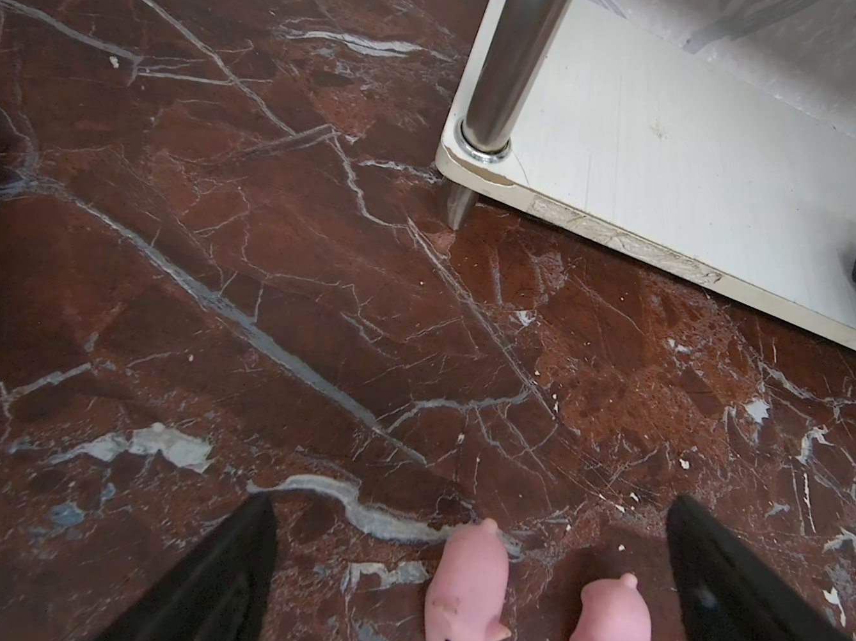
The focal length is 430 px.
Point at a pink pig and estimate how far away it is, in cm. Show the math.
Location: (467, 587)
Edges: (427, 592), (505, 589)
Apparent size = √((505 - 427)² + (592 - 589)²) = 78 px
Physical size ≈ 3.2 cm
Depth = focal length × physical size / apparent size = 430 × 3.2 / 78 = 17.6 cm
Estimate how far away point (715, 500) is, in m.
0.251
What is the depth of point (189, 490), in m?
0.178
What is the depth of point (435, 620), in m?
0.168
